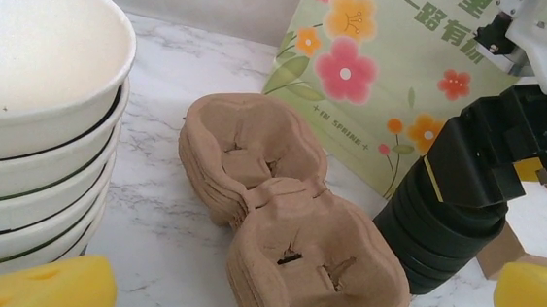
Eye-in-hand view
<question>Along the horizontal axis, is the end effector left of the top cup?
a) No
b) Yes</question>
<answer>a</answer>
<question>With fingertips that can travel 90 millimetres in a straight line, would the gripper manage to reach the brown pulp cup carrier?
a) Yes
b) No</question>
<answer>b</answer>
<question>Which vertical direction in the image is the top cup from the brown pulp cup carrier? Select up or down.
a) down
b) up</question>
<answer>b</answer>
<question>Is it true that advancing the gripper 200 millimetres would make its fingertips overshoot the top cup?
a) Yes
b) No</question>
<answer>a</answer>
